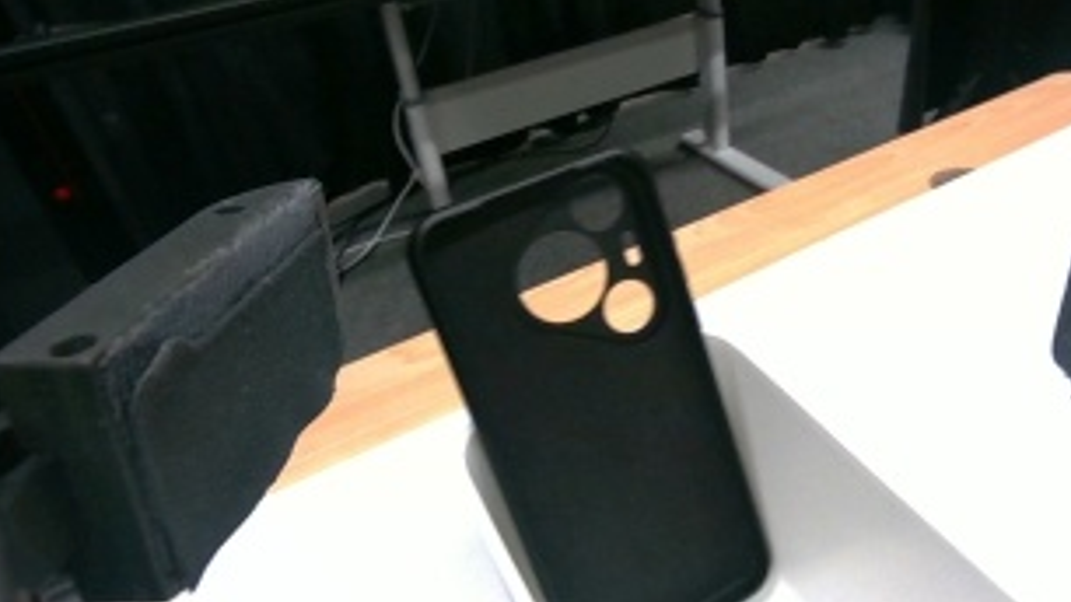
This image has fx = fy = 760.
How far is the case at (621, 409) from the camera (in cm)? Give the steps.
Actual size ≈ 7.9 cm
Edge pixels: (479, 454), (713, 381)
Size in the image = sqrt((713 - 479)^2 + (454 - 381)^2) = 245 px
Distance = focal length * actual size / size in the image = 760 * 7.9 / 245 = 24.5 cm
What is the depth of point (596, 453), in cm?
24.0
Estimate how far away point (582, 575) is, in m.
0.241
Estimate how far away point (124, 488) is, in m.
0.061
